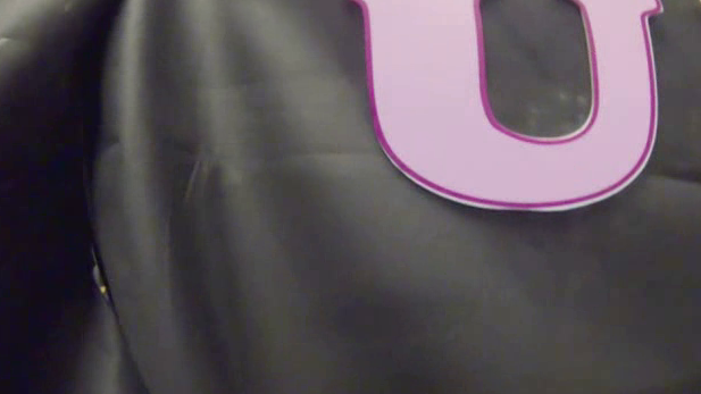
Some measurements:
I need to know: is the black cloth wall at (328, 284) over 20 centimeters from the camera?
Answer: Yes.
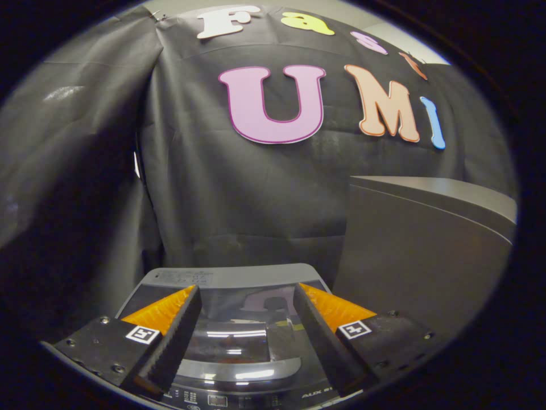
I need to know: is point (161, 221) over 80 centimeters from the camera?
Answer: No.
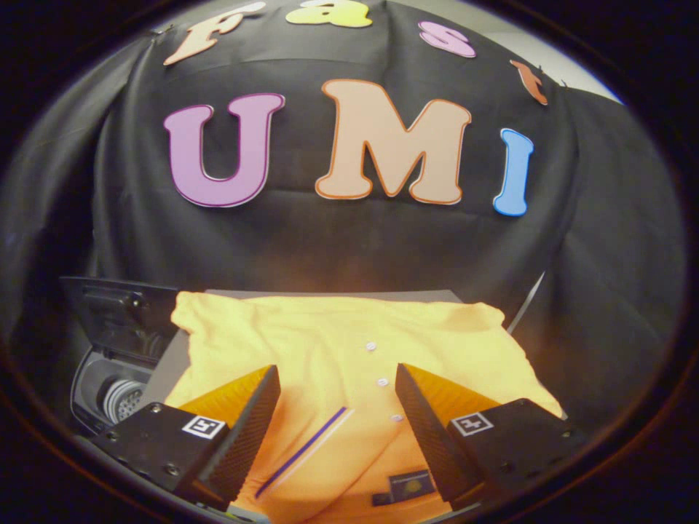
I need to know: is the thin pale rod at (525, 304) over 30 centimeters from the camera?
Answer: Yes.
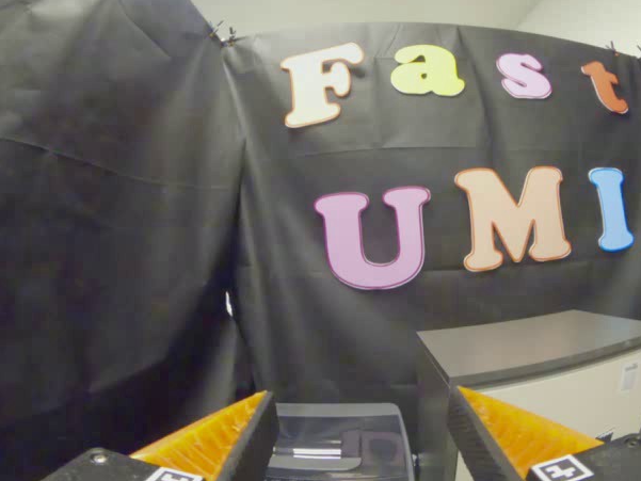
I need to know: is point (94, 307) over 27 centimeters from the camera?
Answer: Yes.
